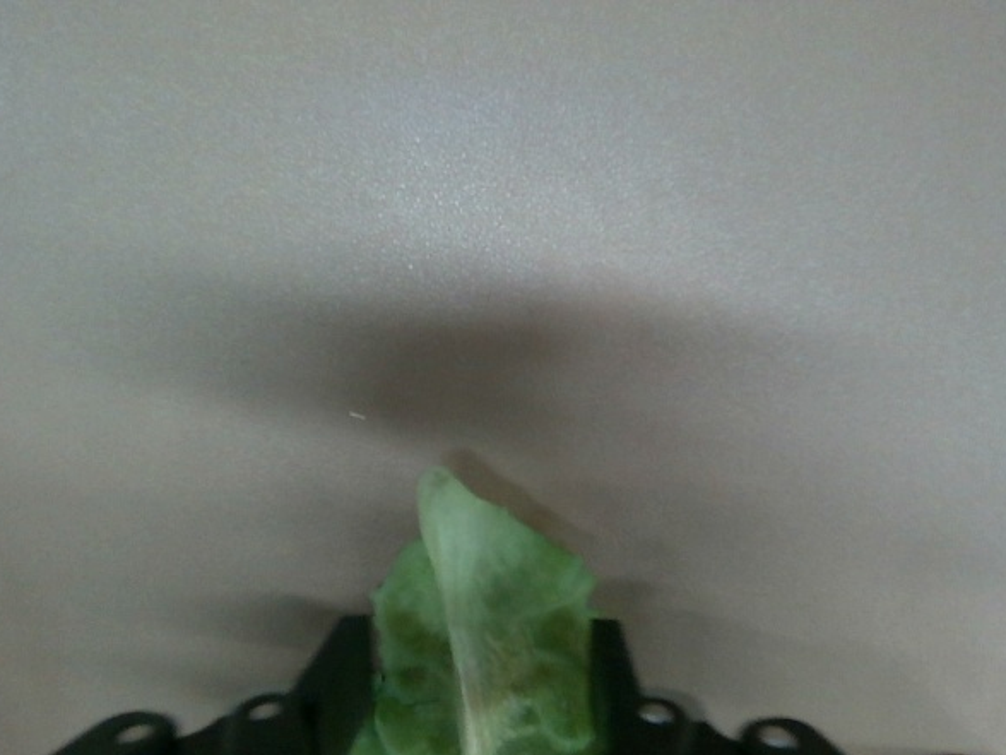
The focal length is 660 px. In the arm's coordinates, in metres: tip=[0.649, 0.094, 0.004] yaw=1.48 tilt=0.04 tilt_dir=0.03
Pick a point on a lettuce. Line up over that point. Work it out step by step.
Lettuce: pixel (479, 735)
Going straight down, the gripper lands at: (483, 654)
Error right in the picture ≈ 0.000 m
Error up in the picture ≈ -0.012 m
Picture right, in the arm's axes = (cos(yaw), sin(yaw)) = (cos(1.48), sin(1.48)) = (0.091, 0.996)
Picture up, in the arm's axes = (-sin(yaw), cos(yaw)) = (-0.996, 0.091)
Move = error right × picture right + error up × picture up = 0.000 × (0.091, 0.996) + (-0.012) × (-0.996, 0.091) = (0.012, -0.001) m
Goal = tip + move = (0.649, 0.094) + (0.012, -0.001) = (0.661, 0.093) m
Length of the move = √(0.012² + (-0.001)²) = 0.012 m
Lined up to begin with (within 0.02 m)? 0.012 < 0.02, so yes
